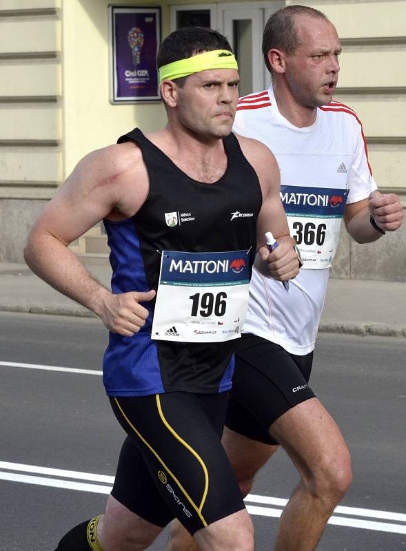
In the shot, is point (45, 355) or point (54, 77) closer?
point (45, 355)

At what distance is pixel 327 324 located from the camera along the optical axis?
70.3 ft

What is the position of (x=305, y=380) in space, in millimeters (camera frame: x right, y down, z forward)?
(366, 378, 8742)

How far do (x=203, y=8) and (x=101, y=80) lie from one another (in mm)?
1639

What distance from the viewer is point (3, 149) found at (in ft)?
103

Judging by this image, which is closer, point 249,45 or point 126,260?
point 126,260

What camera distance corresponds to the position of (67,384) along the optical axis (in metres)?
16.7

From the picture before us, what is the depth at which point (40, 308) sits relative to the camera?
2386 cm

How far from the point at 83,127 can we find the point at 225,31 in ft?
7.33

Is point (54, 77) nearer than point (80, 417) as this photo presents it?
No

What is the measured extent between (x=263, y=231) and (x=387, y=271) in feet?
60.4

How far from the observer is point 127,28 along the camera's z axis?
3192cm

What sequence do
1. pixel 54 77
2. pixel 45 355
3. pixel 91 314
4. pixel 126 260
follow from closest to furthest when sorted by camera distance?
pixel 126 260
pixel 45 355
pixel 91 314
pixel 54 77

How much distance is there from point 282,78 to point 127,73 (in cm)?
2288

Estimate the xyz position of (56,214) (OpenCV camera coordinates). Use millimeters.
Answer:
(-456, -189, 7555)

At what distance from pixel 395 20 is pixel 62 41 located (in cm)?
572

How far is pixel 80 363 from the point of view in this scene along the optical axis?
18.3m

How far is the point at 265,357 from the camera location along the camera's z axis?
8750 millimetres

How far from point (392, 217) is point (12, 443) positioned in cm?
516

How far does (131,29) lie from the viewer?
105 ft

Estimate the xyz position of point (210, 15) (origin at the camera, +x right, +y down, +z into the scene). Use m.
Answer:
(0.10, -3.40, 31.81)

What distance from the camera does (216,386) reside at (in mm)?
7672

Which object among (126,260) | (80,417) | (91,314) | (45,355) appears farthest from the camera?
(91,314)
